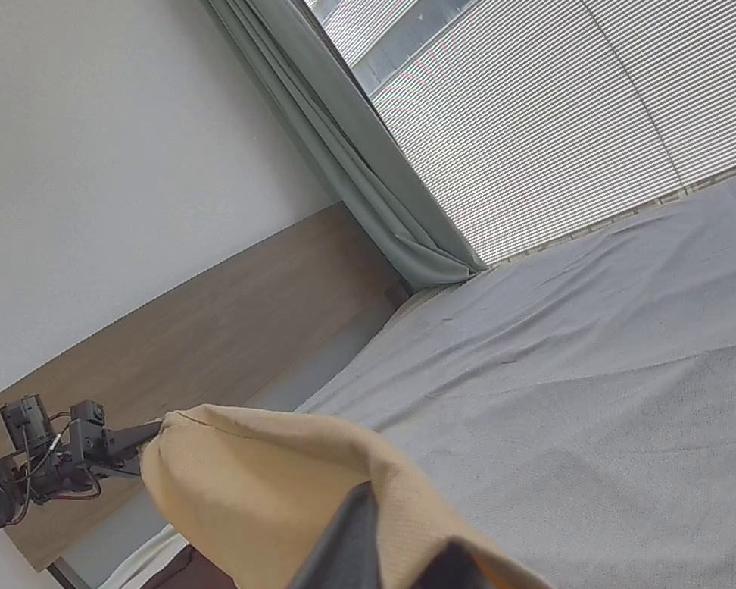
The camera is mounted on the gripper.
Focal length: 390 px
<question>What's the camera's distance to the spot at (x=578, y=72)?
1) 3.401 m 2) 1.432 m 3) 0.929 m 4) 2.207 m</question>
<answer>3</answer>
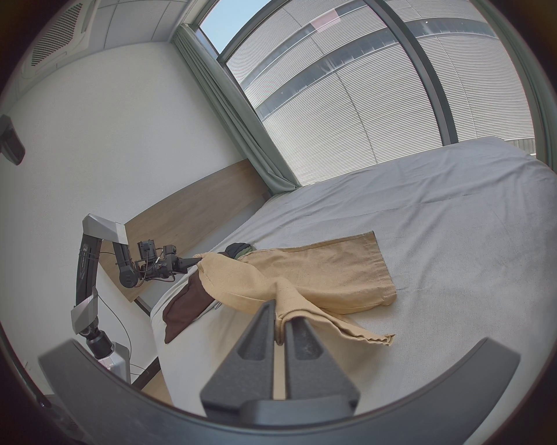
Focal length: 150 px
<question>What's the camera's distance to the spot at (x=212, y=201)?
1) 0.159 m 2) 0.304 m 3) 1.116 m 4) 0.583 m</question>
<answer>3</answer>
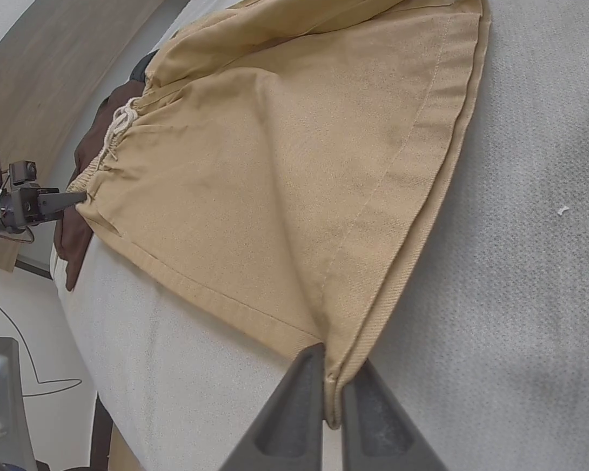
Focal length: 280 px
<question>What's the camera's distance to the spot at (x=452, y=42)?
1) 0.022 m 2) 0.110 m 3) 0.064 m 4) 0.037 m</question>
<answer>2</answer>
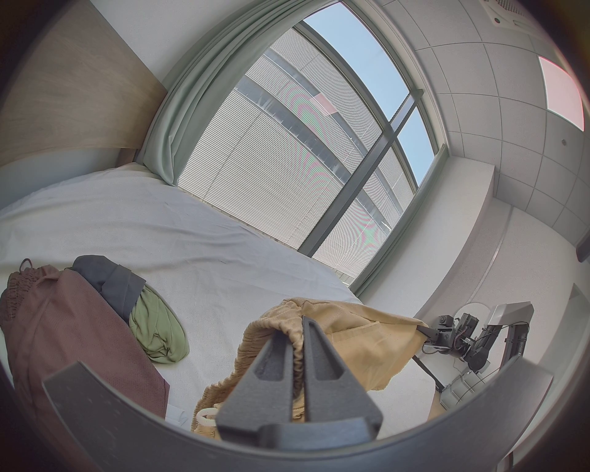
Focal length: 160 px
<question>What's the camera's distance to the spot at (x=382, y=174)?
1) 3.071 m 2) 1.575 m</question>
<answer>2</answer>
